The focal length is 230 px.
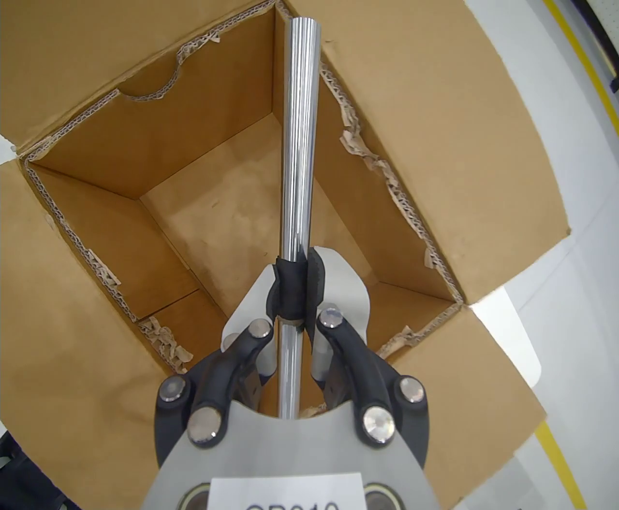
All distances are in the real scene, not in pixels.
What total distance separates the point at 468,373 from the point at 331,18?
0.32 m

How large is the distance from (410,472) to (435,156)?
213 millimetres

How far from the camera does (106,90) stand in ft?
0.52

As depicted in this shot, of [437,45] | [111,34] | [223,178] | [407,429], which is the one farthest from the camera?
[223,178]

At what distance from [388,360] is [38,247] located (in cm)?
28.4

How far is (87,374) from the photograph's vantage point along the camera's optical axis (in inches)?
6.30

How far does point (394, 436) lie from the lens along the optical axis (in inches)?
2.36

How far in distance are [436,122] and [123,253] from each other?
29.5cm

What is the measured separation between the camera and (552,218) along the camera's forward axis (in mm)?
207

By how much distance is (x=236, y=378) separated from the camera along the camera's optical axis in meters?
0.07

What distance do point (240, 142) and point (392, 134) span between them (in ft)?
0.71

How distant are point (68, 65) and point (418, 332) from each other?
0.33 m

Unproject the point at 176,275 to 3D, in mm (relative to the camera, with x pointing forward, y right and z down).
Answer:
(276, -146, 25)

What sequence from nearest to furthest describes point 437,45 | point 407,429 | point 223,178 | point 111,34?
point 407,429
point 111,34
point 437,45
point 223,178

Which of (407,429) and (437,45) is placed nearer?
(407,429)

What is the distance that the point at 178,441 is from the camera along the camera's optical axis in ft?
0.20

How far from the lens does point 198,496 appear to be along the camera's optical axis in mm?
52

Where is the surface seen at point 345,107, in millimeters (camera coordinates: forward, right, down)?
(185, 36, -119)

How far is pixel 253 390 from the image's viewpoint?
0.08 metres

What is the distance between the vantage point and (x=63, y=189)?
180mm

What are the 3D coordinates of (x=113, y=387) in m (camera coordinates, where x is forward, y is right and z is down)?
(0.163, -0.134, 0.095)

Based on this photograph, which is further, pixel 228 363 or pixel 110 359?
pixel 110 359

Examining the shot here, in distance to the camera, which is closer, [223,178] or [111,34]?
[111,34]
